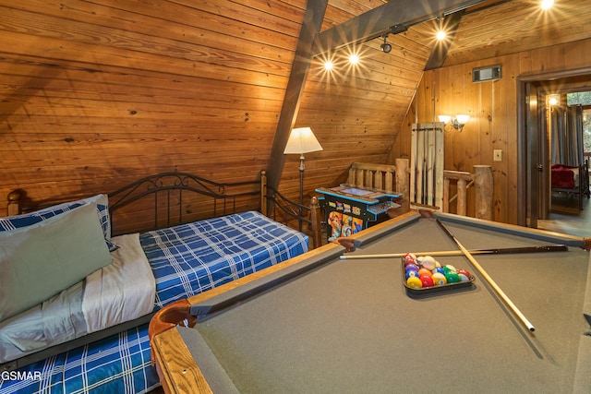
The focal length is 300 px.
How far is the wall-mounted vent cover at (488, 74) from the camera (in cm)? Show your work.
Edges: (471, 75), (501, 71)
Real size ≈ 32.9 cm
Size in pixels = √((501 - 471)² + (75 - 71)²) = 30 px
Distance = focal length × real size / size in pixels = 300 × 32.9 / 30 = 329.0 cm
